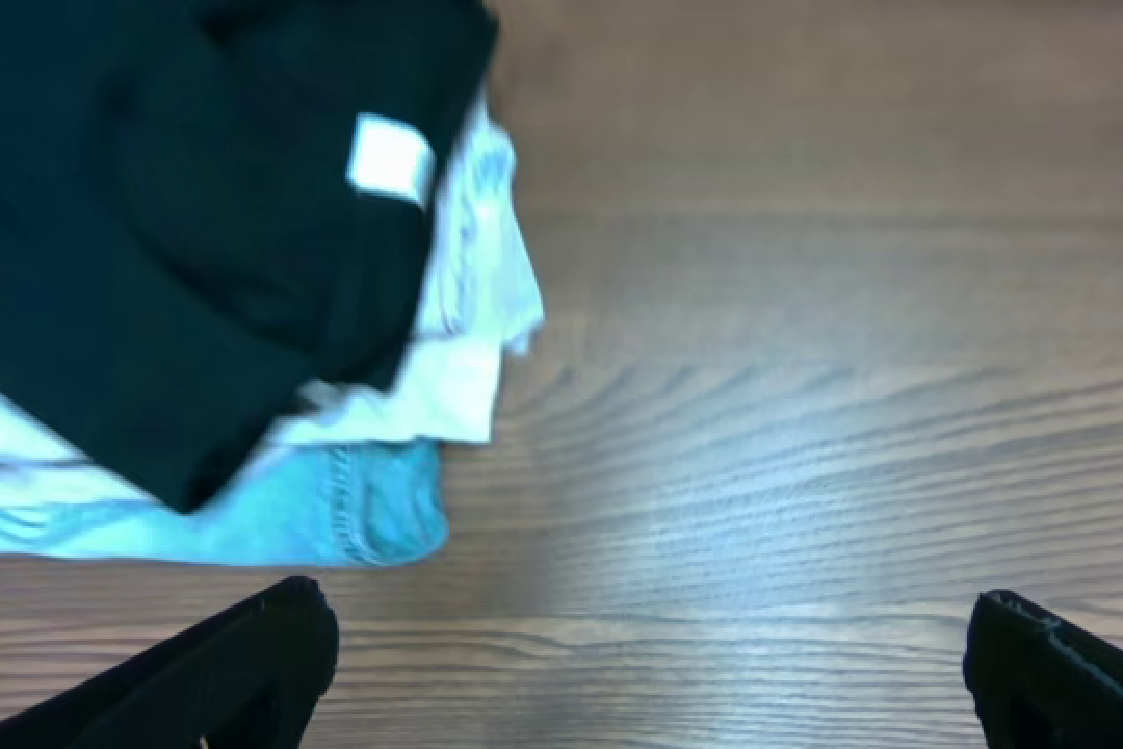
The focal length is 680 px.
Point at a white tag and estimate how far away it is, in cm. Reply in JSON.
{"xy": [392, 159], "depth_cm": 26.3}
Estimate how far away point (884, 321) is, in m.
0.365
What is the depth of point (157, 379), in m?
0.234
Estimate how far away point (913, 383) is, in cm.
35.6
